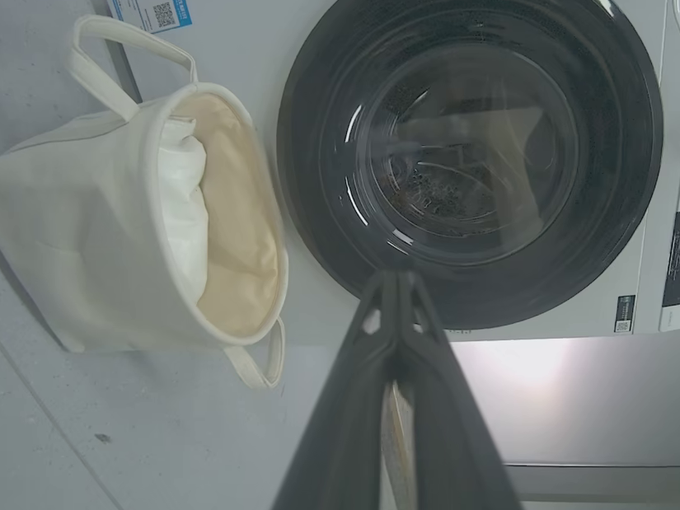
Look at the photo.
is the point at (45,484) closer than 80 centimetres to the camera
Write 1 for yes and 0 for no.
1

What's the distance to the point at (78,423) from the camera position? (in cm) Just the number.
55.9

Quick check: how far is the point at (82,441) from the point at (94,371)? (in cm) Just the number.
8.4

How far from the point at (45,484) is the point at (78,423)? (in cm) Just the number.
6.9

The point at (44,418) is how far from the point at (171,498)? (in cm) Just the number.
29.0

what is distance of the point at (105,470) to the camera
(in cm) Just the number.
59.4

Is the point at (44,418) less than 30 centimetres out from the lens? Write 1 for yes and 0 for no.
0

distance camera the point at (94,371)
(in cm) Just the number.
58.2

